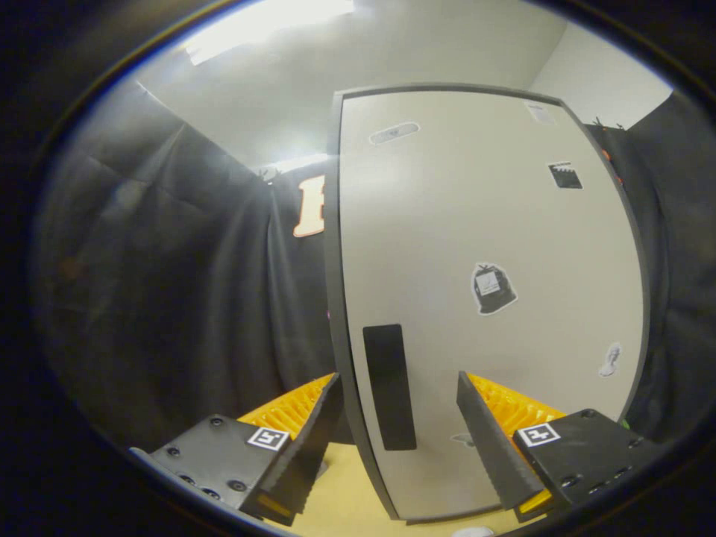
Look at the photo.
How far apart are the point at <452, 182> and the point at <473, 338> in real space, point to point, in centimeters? about 16.9 cm
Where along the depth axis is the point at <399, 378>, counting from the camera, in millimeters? about 183 mm
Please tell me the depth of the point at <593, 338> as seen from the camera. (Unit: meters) about 0.141 m
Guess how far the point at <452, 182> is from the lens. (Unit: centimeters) about 21.2 cm
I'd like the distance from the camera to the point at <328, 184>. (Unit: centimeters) about 24.3 cm
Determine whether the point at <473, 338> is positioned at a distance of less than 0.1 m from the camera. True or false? false
